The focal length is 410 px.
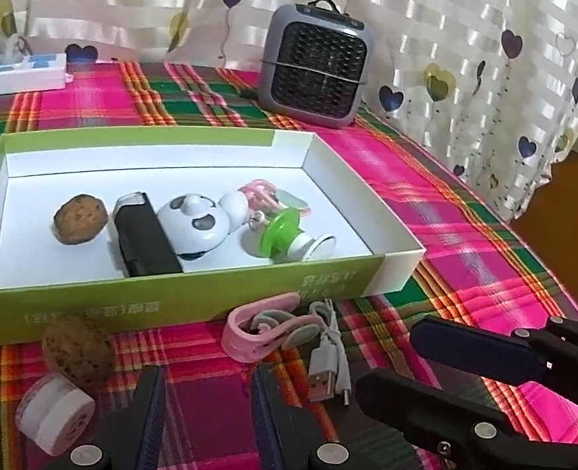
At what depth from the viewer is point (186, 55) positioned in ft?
1.769

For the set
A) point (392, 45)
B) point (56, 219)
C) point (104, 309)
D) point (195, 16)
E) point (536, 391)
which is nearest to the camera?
point (104, 309)

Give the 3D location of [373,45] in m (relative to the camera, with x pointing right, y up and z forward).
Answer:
(0.104, 0.213, 0.422)

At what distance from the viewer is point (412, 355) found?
0.715 ft

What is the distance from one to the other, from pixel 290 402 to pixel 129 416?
0.101m

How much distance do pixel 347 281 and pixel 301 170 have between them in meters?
0.148

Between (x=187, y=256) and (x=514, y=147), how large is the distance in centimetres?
88.4

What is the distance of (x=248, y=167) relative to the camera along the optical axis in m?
0.324

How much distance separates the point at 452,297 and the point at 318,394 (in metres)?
0.146

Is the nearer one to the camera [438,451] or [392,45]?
[438,451]

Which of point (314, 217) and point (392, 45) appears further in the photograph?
point (392, 45)

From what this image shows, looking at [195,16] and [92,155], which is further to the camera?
[195,16]

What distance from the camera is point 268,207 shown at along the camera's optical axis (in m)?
0.256

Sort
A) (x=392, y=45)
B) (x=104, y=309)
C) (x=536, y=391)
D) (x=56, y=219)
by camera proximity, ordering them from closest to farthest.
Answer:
(x=104, y=309) → (x=56, y=219) → (x=536, y=391) → (x=392, y=45)

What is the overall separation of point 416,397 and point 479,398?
12.5cm

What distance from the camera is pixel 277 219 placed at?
225 millimetres

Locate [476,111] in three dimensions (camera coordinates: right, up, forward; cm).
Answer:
(44.2, 28.5, 84.0)

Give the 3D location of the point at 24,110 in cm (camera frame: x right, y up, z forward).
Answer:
(-24.7, 12.8, 31.9)

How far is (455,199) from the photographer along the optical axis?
420mm

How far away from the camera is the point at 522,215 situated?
0.951 metres

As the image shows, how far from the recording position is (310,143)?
33.6cm

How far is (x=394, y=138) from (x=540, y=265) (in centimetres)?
25.1

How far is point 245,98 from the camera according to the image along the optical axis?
1.568ft
